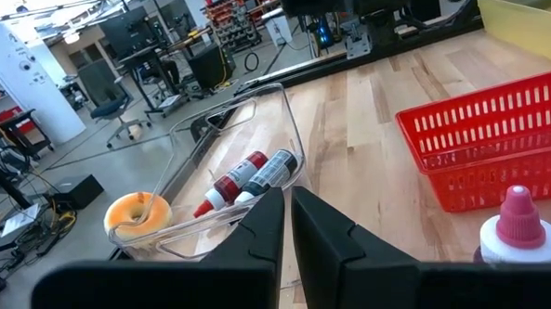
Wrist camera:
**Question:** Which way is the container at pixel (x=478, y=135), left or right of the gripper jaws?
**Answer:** right

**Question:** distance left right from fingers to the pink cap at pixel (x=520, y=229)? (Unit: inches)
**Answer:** right by 4.1 inches

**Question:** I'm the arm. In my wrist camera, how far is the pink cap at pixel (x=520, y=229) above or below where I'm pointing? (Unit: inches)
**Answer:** down by 0.9 inches

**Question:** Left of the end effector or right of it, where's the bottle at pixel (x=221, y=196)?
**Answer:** left

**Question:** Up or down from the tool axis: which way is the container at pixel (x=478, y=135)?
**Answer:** down

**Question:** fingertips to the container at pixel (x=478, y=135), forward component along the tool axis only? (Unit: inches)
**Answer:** 7.7 inches

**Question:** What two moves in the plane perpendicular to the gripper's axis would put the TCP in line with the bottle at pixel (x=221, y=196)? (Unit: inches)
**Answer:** left by 2.3 inches, down by 5.1 inches

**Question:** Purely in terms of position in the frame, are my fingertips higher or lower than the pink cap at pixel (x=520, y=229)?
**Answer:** higher

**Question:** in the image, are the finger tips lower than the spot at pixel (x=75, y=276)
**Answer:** no

